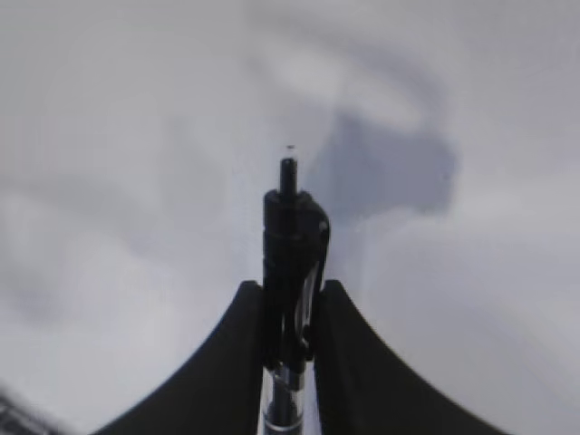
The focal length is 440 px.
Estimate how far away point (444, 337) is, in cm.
15.2
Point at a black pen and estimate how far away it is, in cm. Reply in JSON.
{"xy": [292, 231], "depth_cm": 10.0}
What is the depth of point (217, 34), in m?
0.123
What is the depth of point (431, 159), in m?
0.130
